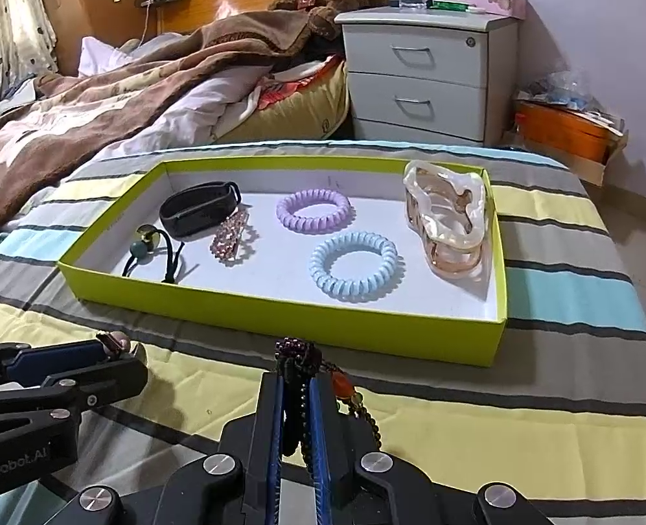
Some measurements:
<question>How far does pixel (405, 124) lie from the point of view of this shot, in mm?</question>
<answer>1014 millimetres</answer>
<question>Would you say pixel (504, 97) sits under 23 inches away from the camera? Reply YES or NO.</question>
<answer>NO</answer>
